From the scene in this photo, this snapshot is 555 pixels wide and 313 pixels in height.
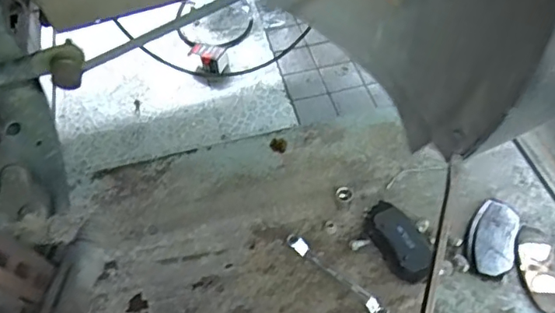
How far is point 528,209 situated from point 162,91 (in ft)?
5.13

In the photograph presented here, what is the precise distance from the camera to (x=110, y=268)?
2.759 feet

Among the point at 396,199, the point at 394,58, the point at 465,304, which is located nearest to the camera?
the point at 394,58

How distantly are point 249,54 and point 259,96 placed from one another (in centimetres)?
23.5

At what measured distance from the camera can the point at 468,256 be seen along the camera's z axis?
31.43 inches

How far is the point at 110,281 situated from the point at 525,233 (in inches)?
26.07

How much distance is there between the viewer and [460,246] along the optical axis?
810 mm

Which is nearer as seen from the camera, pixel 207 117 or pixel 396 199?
pixel 396 199

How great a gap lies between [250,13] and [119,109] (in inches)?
28.55

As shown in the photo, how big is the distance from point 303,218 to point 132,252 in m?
0.29

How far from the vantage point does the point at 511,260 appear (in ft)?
2.56

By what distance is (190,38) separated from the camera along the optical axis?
225.3 cm

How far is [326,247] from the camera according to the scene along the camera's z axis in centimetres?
83.5

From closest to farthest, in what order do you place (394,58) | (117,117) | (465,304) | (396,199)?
(394,58)
(465,304)
(396,199)
(117,117)

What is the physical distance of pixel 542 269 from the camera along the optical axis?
2.572 feet

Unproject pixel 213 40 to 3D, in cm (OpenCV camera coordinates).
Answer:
(-28.3, -51.0, 228.8)

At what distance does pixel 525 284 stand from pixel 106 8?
27.91 inches

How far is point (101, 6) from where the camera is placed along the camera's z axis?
66.3cm

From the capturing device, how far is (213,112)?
2.03m

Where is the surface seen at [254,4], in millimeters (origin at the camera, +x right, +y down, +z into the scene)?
(-103, -683, 2329)

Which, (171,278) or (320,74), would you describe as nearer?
(171,278)

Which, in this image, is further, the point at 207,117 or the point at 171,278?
the point at 207,117

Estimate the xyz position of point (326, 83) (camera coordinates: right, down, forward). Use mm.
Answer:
(197, -290, 2070)
